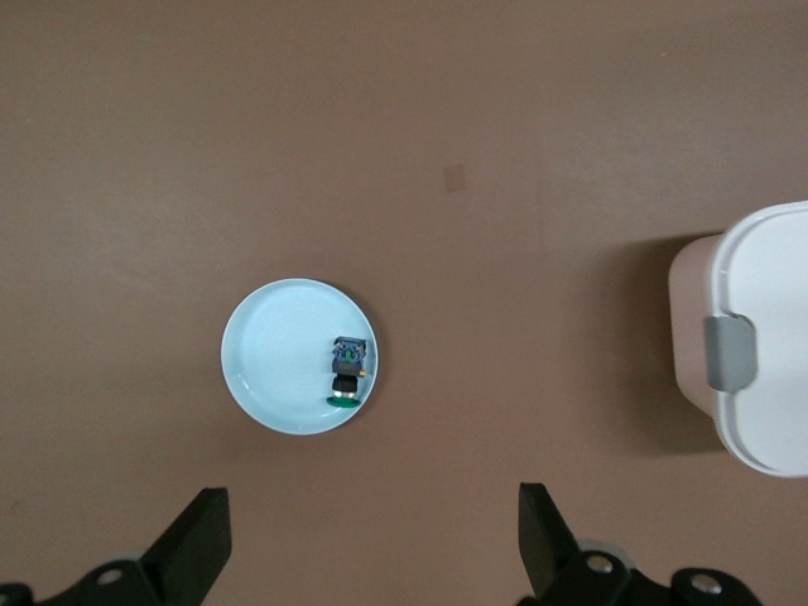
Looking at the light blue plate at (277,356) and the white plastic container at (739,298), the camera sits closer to the white plastic container.
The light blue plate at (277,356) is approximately 0.18 m in width.
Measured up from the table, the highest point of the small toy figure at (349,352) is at 0.03 m.
